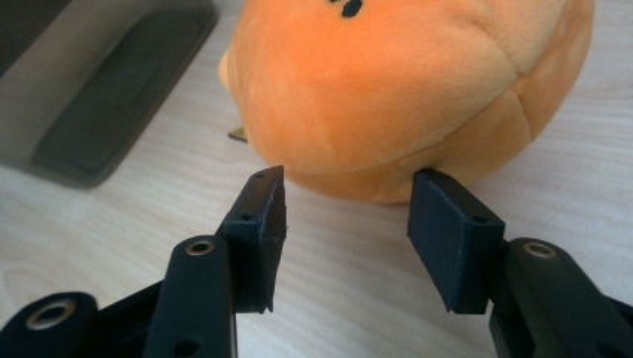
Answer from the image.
Q1. Depth check: is the spot at pixel (457, 18) in front of the spot at pixel (603, 231) from the camera's point of view?
A1. Yes.

Q2. Is the toy at pixel (403, 90) less than 4 centimeters away from where the picture was taken?
A2. No.

Q3. If you measured straight from the toy at pixel (403, 90) to the spot at pixel (469, 214) with a ruler, what would you get? Round it. Answer in a sentence.
A3. The vector from the toy at pixel (403, 90) to the spot at pixel (469, 214) has a length of 4 centimeters.

Q4. Give me the direct distance from the spot at pixel (517, 38) to the spot at pixel (127, 311). Round it. Answer in a sentence.
A4. The distance separating the spot at pixel (517, 38) and the spot at pixel (127, 311) is roughly 10 centimeters.

Q5. The spot at pixel (457, 18) from the spot at pixel (220, 272), distance? Round it. Answer in a sentence.
A5. From the spot at pixel (457, 18) to the spot at pixel (220, 272) it is 9 centimeters.

Q6. Please report the distance between the lens and the spot at pixel (220, 272). Round it. Answer in a sentence.
A6. The distance from the camera to the spot at pixel (220, 272) is 6 centimeters.

Q7. From the camera, how far is the spot at pixel (469, 214)? Round it. Answer in a sentence.
A7. As far as I can tell, the spot at pixel (469, 214) is 7 centimeters from the camera.

Q8. What depth would a depth sensor at the camera report for the spot at pixel (527, 42)? Round it. Answer in a sentence.
A8. Looking through the camera, the spot at pixel (527, 42) is about 7 centimeters away.

